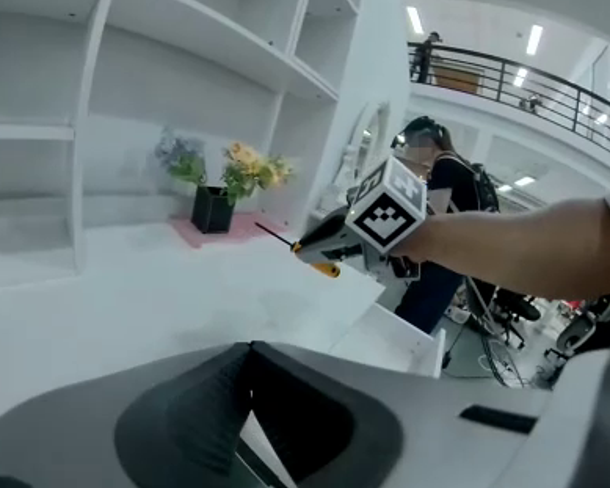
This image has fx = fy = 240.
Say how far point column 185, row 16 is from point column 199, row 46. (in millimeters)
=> 175 millimeters
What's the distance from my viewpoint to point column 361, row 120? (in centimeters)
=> 147.2 centimeters
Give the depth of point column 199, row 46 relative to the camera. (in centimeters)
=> 44.9 centimeters
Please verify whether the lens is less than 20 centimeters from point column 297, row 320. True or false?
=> false
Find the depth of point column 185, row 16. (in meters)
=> 0.296 meters
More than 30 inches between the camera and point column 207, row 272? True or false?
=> false
